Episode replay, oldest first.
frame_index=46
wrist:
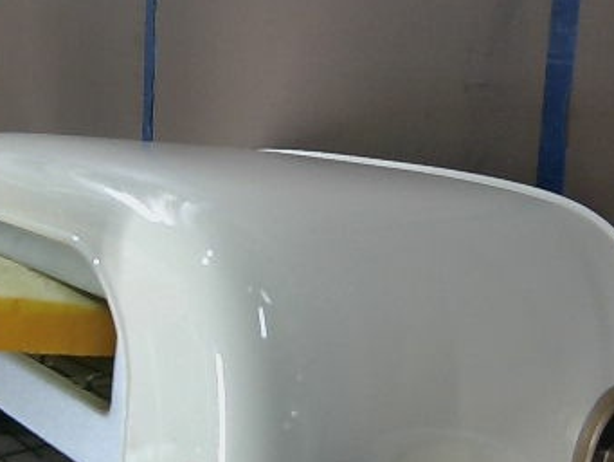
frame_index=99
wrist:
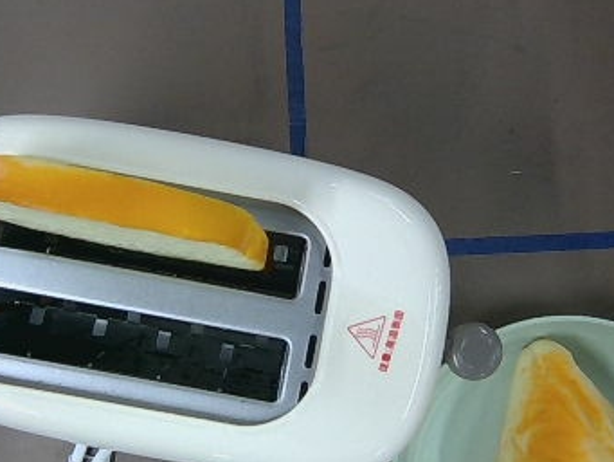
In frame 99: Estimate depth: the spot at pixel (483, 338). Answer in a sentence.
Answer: The spot at pixel (483, 338) lies at roughly 35 centimeters from the camera.
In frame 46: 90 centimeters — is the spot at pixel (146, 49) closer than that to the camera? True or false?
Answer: True.
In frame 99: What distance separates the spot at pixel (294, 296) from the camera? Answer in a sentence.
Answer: The spot at pixel (294, 296) appears at a camera distance of 34 centimeters.
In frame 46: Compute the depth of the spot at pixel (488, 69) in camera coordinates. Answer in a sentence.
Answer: The estimated depth of the spot at pixel (488, 69) from the camera is 30 centimeters.
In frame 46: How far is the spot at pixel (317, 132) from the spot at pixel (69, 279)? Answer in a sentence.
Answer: The spot at pixel (69, 279) lies at a distance from the spot at pixel (317, 132) of about 18 centimeters.
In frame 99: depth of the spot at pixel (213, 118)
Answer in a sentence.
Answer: The camera is separated from the spot at pixel (213, 118) by 49 centimeters.
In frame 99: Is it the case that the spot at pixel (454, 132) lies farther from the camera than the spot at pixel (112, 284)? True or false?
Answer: True.
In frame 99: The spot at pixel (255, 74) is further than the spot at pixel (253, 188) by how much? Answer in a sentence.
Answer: From the viewpoint, the spot at pixel (255, 74) is farther than the spot at pixel (253, 188) by approximately 16 centimeters.
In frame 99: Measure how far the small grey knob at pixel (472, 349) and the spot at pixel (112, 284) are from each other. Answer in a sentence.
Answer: The estimated distance from the spot at pixel (112, 284) to the small grey knob at pixel (472, 349) is 15 centimeters.
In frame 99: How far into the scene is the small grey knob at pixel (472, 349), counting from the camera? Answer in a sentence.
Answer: The depth of the small grey knob at pixel (472, 349) is 35 centimeters.
